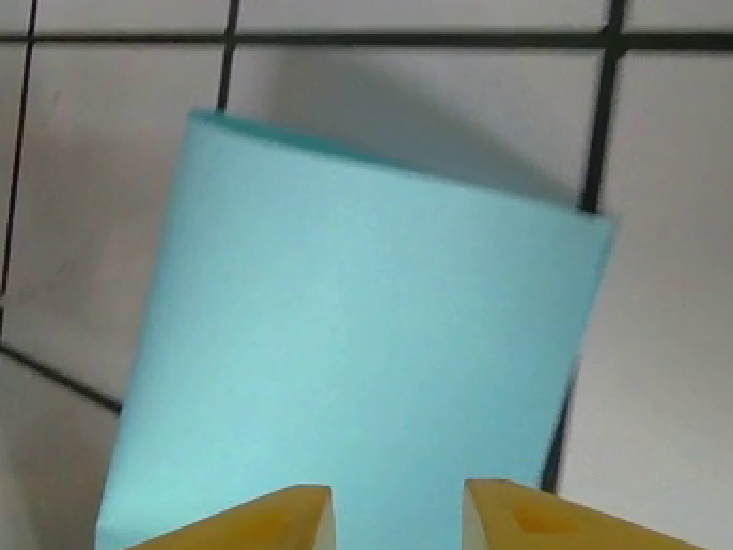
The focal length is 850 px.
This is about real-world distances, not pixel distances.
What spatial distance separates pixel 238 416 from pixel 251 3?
96 mm

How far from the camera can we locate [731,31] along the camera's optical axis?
0.412 ft

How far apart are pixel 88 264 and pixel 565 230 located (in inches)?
5.93

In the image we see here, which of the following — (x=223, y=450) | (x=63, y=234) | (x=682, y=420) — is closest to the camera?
(x=682, y=420)

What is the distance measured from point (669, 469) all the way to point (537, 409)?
2.4cm

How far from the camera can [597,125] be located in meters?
0.14

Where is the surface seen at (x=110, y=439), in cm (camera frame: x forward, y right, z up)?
(23.6, -7.0, -4.5)

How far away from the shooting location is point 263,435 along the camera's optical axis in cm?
17.7

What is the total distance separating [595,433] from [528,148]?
5.0 cm

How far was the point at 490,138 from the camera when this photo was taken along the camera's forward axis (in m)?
0.15

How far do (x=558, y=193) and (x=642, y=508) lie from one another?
5.3 centimetres

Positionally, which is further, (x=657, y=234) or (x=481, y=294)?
(x=481, y=294)

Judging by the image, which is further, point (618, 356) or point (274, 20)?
point (274, 20)

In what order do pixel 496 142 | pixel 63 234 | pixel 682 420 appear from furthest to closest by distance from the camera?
pixel 63 234, pixel 496 142, pixel 682 420

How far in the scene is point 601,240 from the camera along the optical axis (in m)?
0.14

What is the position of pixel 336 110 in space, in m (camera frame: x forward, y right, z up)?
(0.179, -0.006, 0.035)

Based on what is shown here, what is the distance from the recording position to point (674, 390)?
0.13 meters

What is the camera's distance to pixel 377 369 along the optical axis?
0.17 metres

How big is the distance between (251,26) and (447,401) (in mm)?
99

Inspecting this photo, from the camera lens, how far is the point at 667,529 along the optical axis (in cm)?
13.4

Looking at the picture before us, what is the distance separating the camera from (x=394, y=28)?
16.9cm

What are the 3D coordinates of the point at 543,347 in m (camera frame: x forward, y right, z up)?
(0.148, 0.031, -0.012)

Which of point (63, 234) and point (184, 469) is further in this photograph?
point (63, 234)
